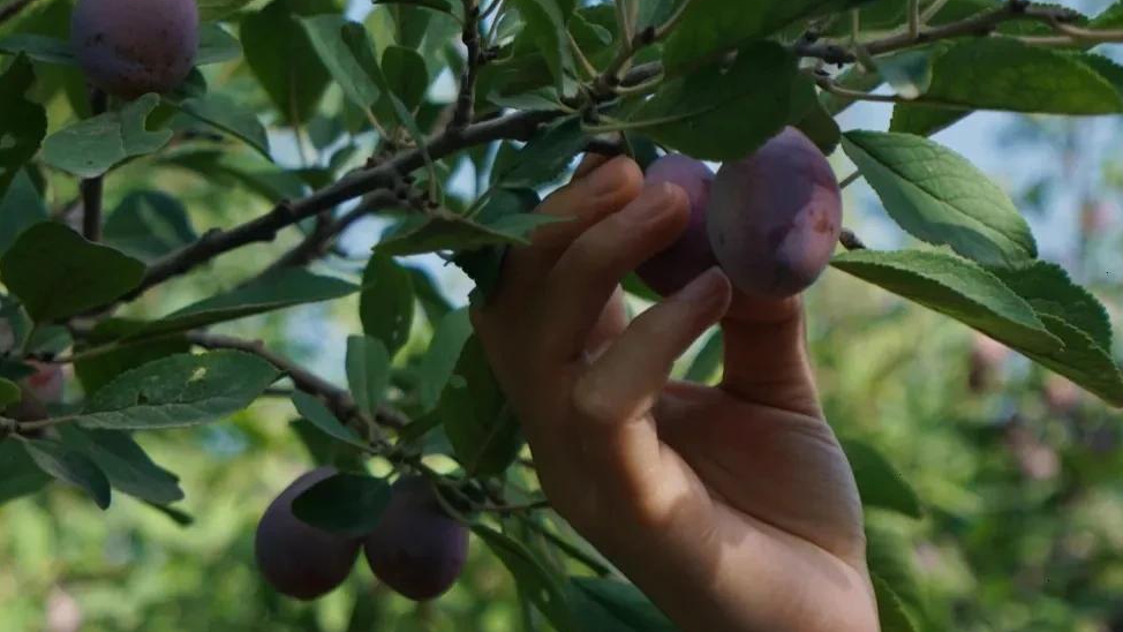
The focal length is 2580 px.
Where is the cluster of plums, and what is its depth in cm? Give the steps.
Pixel: (387, 549)
Edges: (257, 546), (468, 543)
Apparent span = sqrt((468 - 257)^2 + (546 - 543)^2) = 211 px
Physical span ≈ 5.9 cm
Distance from the camera = focal length * physical span / apparent span = 2580 * 5.9 / 211 = 72.1 cm
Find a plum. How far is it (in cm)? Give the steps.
Pixel: (775, 217)
Edges: (759, 295), (792, 128)
Apparent span = sqrt((792 - 759)^2 + (295 - 128)^2) = 170 px
Physical span ≈ 4.0 cm
Distance from the camera = focal length * physical span / apparent span = 2580 * 4.0 / 170 = 60.7 cm
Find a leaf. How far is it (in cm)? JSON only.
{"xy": [989, 314], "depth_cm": 58.4}
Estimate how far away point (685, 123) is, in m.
0.589
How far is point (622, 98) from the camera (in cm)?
62.1
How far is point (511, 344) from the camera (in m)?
0.661
